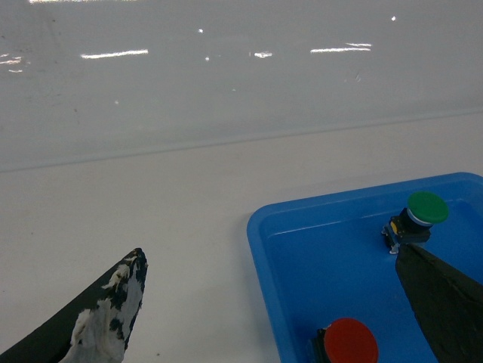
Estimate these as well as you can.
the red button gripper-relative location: right: 2.5 inches, down: 5.3 inches, forward: 2.2 inches
